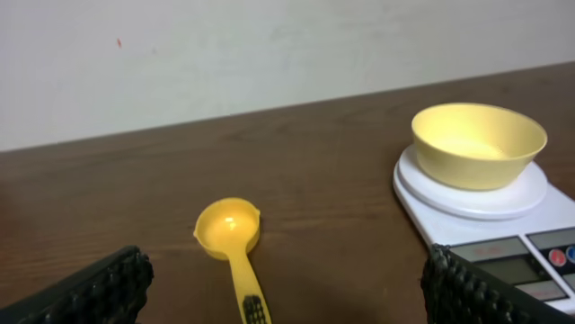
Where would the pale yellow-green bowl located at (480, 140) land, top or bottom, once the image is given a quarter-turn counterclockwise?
top
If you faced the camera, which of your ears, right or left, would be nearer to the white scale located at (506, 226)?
left
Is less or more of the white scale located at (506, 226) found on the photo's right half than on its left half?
more
